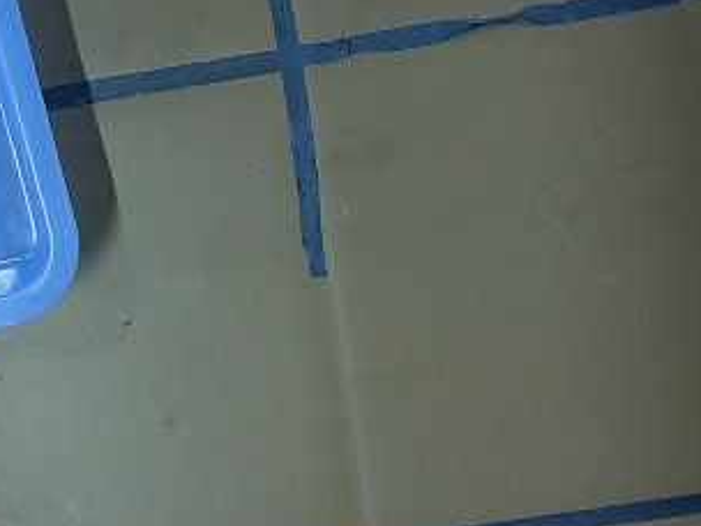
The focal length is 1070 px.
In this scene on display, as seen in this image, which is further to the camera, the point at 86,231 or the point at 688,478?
the point at 688,478

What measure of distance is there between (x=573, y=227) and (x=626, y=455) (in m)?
0.114

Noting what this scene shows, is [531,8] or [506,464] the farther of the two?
[506,464]

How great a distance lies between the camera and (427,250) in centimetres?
50.0

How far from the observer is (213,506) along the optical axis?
1.714 feet

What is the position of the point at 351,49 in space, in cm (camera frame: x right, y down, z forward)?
(0.1, -9.5, 47.5)

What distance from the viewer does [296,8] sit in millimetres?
469

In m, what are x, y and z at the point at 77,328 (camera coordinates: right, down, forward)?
(-0.128, 0.031, 0.496)

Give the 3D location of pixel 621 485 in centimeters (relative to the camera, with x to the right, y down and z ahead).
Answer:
(12.7, 10.4, 53.4)

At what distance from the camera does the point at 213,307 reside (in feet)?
1.636

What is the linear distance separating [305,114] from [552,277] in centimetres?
13.6

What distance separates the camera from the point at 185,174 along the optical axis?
0.482 m

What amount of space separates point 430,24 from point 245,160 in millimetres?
102

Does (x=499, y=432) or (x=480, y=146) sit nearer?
(x=480, y=146)

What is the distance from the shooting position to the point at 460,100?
0.484 metres

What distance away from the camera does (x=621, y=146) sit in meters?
0.495

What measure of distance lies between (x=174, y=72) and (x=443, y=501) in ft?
0.788

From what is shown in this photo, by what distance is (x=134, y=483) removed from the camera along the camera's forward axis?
517mm

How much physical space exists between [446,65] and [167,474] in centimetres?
23.3

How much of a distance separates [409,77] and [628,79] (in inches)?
3.82

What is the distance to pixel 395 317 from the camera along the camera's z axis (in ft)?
1.662
